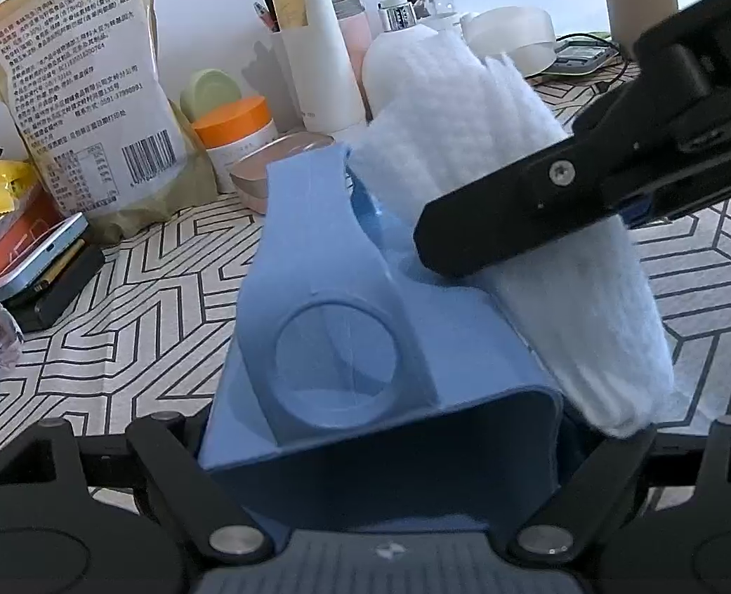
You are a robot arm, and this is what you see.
Depth-wise, the cloth @ [583, 324] or the orange-lidded jar @ [235, 128]: which comes first?
A) the orange-lidded jar
B) the cloth
B
If I'm looking through this camera, how far away is the tan food bag @ [88, 86]?
A) 40 mm
B) 159 mm
C) 316 mm
D) 80 mm
C
In this image, which is closer: point [128, 57] or point [191, 174]?
A) point [128, 57]
B) point [191, 174]
A
Point [612, 18] and point [354, 36]: which of them is farther from the lens?
A) point [612, 18]
B) point [354, 36]
A
what depth is point [198, 43] at
A) 99 mm
B) 424 mm
C) 161 mm
D) 261 mm
B
Which one is closer up, point [167, 25] or point [519, 235]?
A) point [167, 25]
B) point [519, 235]
B
